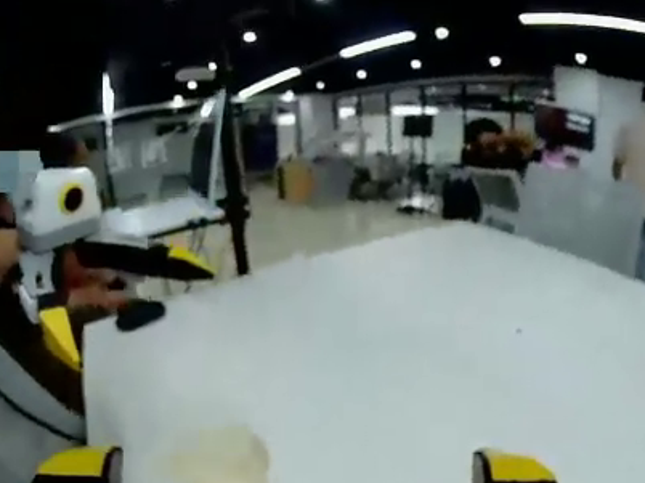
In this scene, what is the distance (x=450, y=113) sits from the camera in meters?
5.373

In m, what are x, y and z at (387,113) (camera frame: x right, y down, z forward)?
(1.165, -2.307, 5.691)

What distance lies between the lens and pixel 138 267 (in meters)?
0.281

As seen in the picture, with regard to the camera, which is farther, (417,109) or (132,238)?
(417,109)

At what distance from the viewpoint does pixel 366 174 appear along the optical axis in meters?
5.824

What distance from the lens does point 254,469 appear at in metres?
0.153

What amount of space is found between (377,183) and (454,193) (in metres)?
1.680

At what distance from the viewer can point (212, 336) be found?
1.593 feet

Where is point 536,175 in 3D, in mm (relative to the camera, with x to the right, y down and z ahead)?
(715, -252, 968)

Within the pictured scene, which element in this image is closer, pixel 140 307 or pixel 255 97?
pixel 140 307

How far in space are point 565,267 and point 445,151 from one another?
5.287m

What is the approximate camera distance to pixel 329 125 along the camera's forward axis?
5.859 m

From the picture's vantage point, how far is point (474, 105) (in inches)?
202.07

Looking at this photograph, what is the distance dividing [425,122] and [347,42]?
1.699 meters

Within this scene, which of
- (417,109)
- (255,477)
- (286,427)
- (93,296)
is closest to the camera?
(255,477)

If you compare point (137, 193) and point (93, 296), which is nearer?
point (93, 296)

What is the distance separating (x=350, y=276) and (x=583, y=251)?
76.5 centimetres

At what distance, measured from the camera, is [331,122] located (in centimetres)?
584.5

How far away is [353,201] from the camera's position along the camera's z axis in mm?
5789

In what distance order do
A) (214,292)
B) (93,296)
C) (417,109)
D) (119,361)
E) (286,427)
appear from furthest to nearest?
(417,109) → (214,292) → (119,361) → (286,427) → (93,296)

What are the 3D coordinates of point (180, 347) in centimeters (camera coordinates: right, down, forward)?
(-21.0, 15.2, 45.4)

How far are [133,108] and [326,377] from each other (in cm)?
689.5

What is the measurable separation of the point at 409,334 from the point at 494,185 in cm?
185.1
